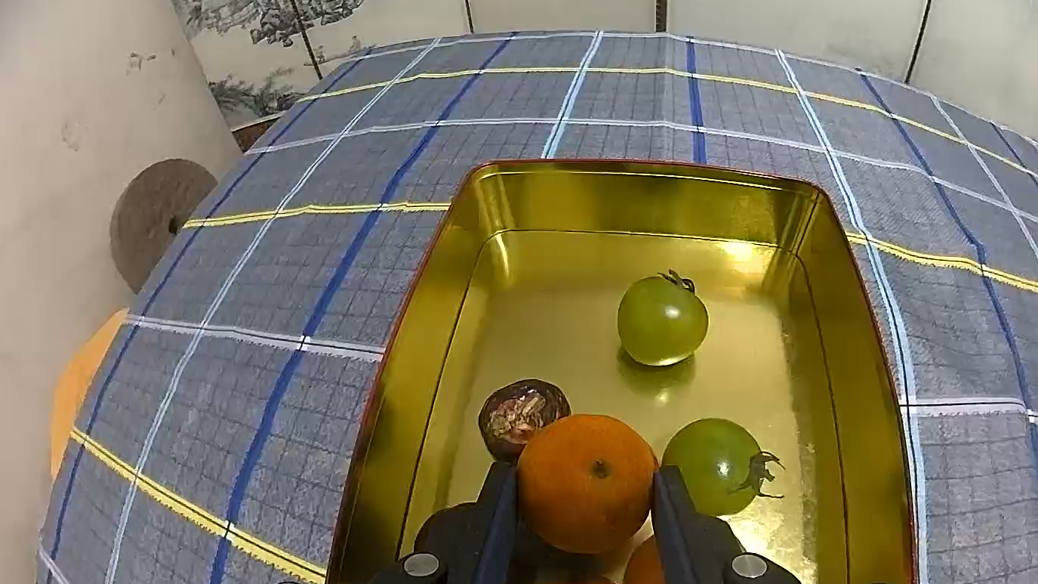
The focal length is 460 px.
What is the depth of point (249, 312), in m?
0.23
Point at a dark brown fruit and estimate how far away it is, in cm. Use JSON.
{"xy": [524, 417], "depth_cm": 16.5}
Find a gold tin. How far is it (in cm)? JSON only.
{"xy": [869, 329], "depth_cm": 15.1}
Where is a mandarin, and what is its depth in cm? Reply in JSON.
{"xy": [586, 493], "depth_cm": 10.7}
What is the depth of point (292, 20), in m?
0.82
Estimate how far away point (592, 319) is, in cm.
21.6
